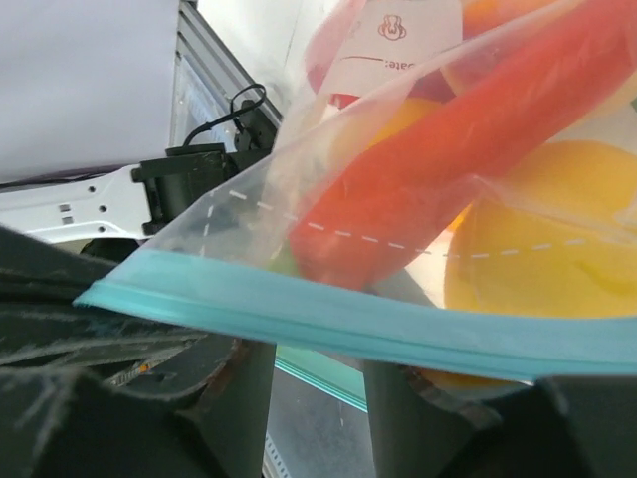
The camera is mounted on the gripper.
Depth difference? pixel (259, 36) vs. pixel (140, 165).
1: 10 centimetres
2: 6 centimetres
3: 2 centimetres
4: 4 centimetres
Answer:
2
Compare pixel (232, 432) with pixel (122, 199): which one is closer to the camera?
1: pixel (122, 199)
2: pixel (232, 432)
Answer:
2
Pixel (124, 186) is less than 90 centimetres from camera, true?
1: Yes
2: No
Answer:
1
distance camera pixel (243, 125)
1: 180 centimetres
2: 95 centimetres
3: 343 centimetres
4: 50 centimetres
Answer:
4
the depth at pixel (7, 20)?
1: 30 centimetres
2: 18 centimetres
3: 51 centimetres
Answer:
3
